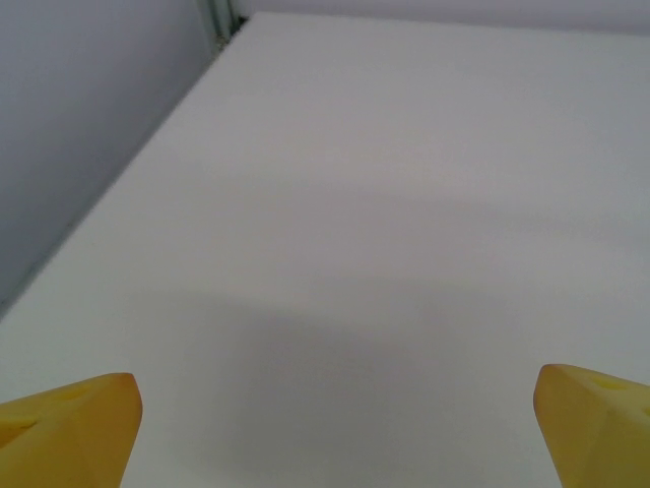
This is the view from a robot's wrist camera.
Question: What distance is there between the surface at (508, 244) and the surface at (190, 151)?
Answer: I get 9.3 in.

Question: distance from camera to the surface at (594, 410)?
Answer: It's roughly 2.9 in from the lens.

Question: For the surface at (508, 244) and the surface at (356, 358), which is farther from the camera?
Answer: Looks like the surface at (508, 244).

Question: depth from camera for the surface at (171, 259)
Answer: Approximately 9.6 in.

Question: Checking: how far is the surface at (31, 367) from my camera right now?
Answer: I'd say 8.1 in.

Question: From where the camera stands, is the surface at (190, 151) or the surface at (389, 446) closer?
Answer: The surface at (389, 446) is closer to the camera.

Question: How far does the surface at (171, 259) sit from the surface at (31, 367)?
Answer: It's about 3.5 in.

